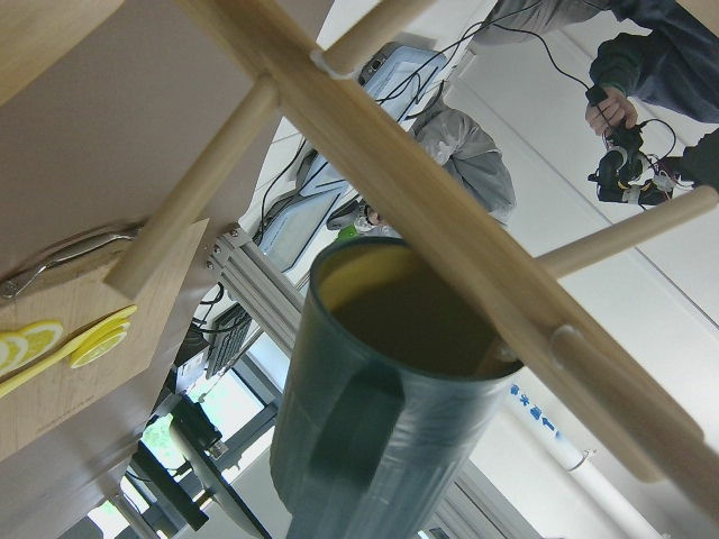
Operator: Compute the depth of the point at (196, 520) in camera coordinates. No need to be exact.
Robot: About 1.23 m.
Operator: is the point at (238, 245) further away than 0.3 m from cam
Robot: Yes
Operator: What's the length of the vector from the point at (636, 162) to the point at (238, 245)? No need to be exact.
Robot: About 0.78 m, straight-line.
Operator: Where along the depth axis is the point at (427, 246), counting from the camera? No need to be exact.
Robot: Roughly 0.16 m.
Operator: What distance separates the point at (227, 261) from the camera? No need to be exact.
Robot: Depth: 0.57 m.
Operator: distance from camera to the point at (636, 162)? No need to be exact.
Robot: It's 0.97 m away.
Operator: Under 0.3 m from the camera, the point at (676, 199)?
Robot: Yes
